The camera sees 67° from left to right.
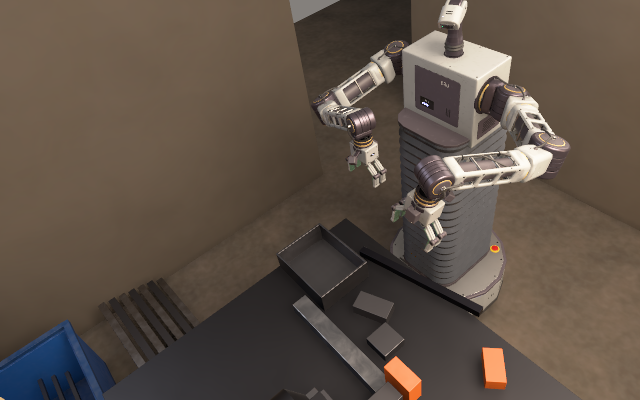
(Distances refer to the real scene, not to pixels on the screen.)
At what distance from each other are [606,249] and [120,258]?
8.960ft

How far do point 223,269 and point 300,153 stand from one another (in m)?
0.911

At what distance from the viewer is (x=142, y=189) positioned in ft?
8.478

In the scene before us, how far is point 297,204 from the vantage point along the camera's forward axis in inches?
129.96

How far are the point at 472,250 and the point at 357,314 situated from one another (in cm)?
87.7

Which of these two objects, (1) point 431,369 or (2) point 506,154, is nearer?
(2) point 506,154

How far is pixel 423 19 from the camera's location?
10.376ft

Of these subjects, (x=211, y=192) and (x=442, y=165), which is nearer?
(x=442, y=165)

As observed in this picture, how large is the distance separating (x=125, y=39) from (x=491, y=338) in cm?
194.1

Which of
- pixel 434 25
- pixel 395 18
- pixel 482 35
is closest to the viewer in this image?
pixel 482 35

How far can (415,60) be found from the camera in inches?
68.71

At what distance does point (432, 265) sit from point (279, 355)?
38.19 inches

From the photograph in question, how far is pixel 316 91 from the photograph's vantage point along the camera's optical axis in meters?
4.273

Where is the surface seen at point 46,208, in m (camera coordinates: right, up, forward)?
(-1.311, -0.041, 2.300)

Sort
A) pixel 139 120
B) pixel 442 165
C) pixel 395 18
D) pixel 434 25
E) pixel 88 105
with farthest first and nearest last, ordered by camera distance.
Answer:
pixel 395 18 → pixel 434 25 → pixel 139 120 → pixel 88 105 → pixel 442 165

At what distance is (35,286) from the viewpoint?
246.4 centimetres

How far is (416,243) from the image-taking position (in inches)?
90.67

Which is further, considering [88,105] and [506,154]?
[88,105]

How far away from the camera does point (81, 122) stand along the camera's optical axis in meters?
2.206

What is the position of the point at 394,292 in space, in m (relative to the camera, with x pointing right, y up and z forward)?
(0.273, -0.339, 1.758)

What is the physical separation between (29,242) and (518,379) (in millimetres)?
2221

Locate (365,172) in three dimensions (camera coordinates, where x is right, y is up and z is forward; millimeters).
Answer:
(325, 196, 3427)

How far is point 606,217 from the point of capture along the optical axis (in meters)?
2.837
